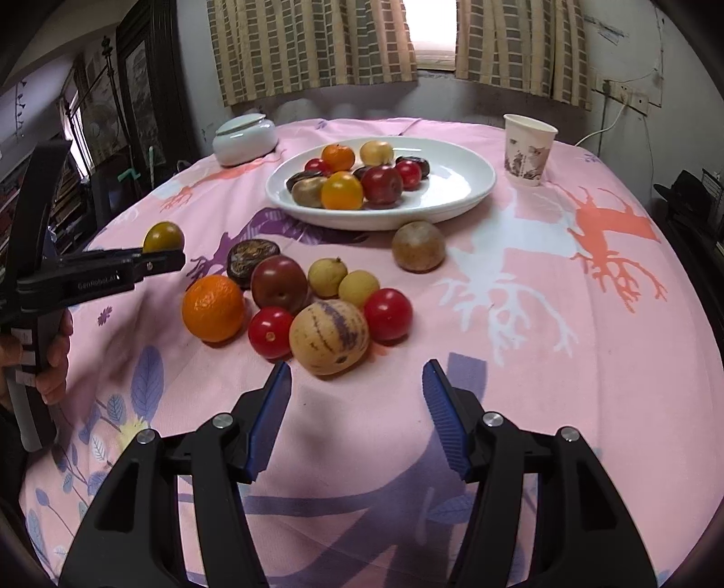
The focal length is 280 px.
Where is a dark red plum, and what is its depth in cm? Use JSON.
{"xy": [279, 284], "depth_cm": 17.0}
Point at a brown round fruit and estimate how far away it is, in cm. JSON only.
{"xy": [419, 247], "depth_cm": 19.1}
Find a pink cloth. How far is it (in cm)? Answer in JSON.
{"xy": [566, 362], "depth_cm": 12.9}
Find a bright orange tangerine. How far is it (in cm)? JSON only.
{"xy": [213, 308], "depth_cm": 15.5}
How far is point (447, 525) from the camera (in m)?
0.088
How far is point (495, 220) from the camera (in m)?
0.236
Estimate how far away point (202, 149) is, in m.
1.347
